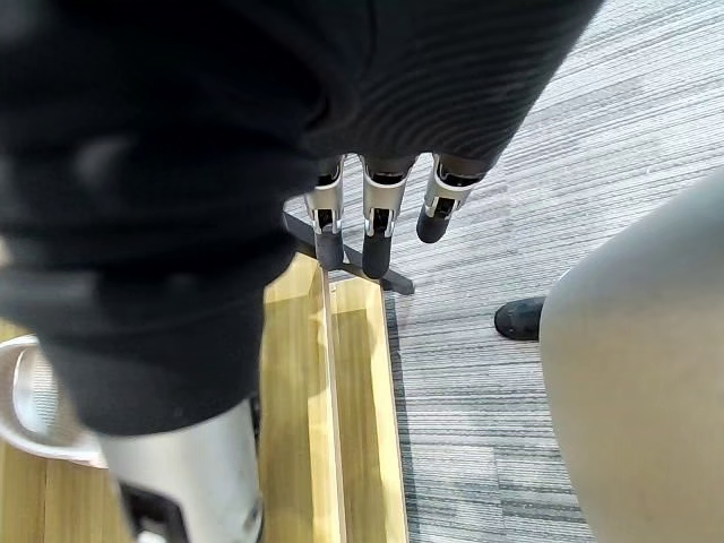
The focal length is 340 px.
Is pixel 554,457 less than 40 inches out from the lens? yes
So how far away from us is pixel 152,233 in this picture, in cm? 4.4 centimeters
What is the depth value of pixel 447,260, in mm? 599 millimeters
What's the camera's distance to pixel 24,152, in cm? 3.8 centimeters
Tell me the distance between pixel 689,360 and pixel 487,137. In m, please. 0.105 meters
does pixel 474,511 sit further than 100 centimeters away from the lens no
